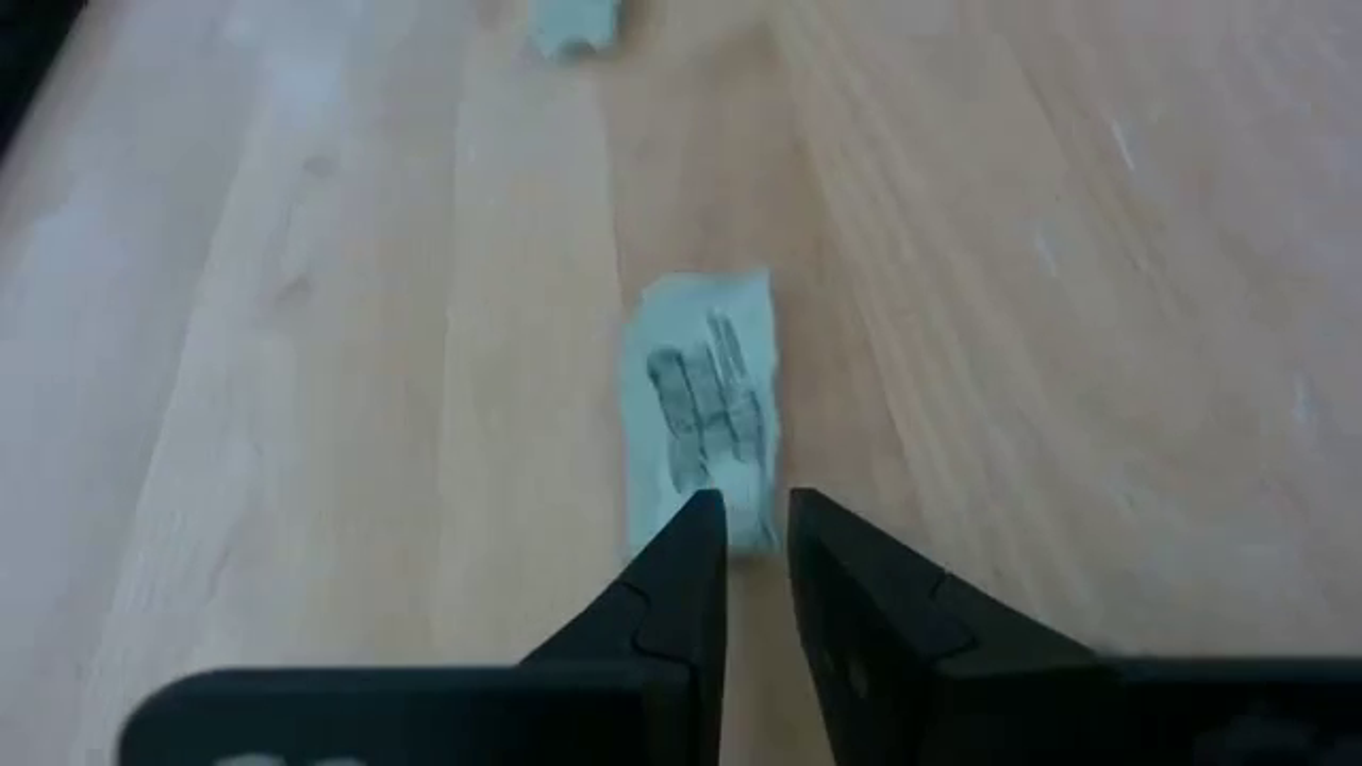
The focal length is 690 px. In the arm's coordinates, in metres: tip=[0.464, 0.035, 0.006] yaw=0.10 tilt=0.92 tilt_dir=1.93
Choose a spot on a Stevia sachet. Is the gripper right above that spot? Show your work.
Stevia sachet: at (707, 422)
Where the gripper would land: (765, 530)
Offset right in the image ≈ -0.009 m
Offset up in the image ≈ 0.022 m
Image right, in the arm's axes = (cos(yaw), sin(yaw)) = (cos(0.10), sin(0.10)) = (0.995, 0.100)
Image up, in the arm's axes = (-sin(yaw), cos(yaw)) = (-0.100, 0.995)
Move = offset right · image right + offset up · image up = -0.009 · (0.995, 0.100) + 0.022 · (-0.100, 0.995) = (-0.011, 0.021) m
Target = tip + move = (0.464, 0.035) + (-0.011, 0.021) = (0.453, 0.056) m
Length of the move = √((-0.011)² + 0.021²) = 0.024 m
Lined up (within 0.02 m)? 0.024 ≥ 0.02, so no
